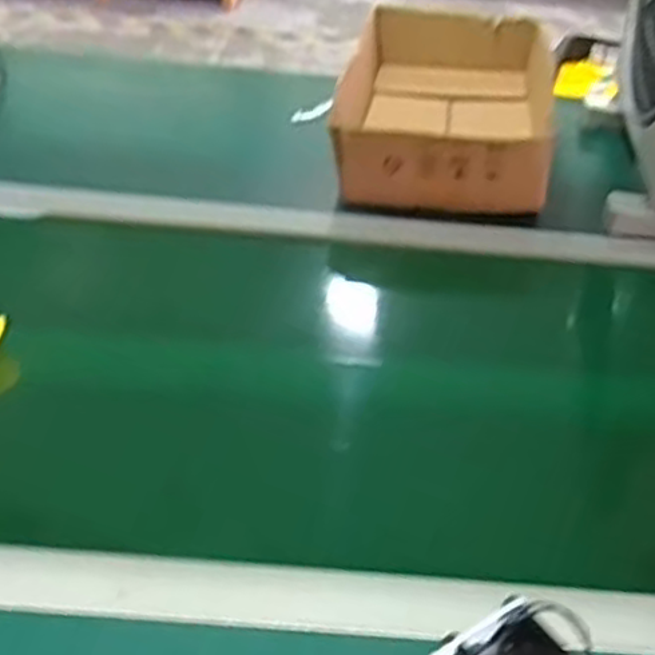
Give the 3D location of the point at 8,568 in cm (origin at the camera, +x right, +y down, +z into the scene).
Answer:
(-19.3, 15.0, 52.9)

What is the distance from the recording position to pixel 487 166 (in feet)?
2.724

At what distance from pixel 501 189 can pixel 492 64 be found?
0.344 m

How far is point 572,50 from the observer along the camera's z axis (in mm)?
1798

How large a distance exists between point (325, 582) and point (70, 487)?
19.71 inches

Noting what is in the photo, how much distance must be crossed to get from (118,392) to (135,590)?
439mm

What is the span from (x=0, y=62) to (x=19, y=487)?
0.567 metres

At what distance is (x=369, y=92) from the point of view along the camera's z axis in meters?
1.062

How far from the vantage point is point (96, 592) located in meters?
0.504

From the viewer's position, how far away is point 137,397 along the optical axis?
0.930m

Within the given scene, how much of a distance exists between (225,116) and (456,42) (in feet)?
1.022

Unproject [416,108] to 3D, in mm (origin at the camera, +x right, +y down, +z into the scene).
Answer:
(113, -261, 1066)

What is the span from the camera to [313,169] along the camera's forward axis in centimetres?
108.8

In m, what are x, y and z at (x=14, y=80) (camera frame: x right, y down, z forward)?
(-0.368, -0.286, 1.136)

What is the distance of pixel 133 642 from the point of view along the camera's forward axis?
475 mm

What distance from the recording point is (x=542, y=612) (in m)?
0.345

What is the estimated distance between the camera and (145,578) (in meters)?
0.513
